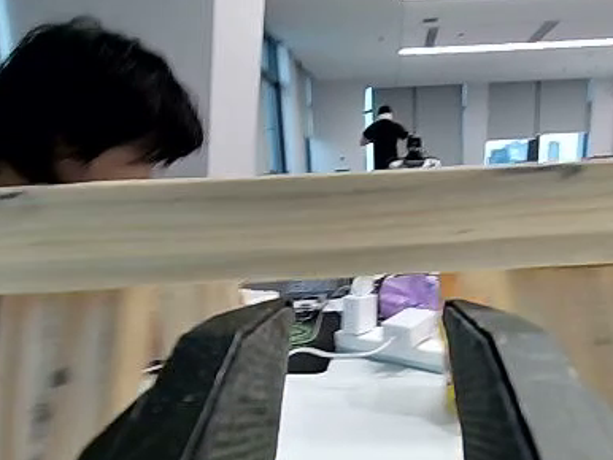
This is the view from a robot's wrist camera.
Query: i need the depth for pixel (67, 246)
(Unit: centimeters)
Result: 12
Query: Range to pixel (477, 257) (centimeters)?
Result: 11
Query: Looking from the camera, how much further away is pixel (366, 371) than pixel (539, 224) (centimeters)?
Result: 46
